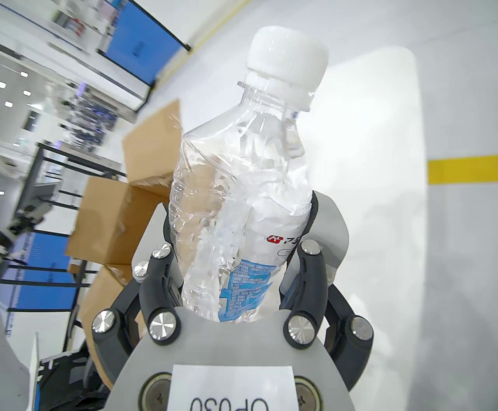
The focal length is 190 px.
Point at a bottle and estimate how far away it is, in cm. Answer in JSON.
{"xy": [249, 202], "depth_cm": 8.4}
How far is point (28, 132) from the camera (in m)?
3.778
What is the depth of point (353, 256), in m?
0.249
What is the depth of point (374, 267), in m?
0.228
